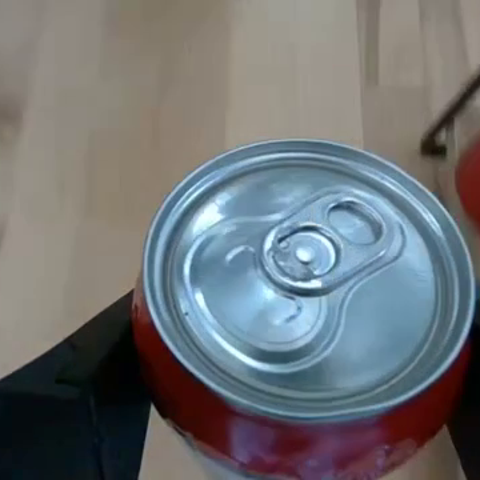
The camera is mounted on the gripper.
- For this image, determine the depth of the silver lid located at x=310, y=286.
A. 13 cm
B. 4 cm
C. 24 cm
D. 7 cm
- D
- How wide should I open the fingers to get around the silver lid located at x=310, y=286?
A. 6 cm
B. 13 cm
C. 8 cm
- A
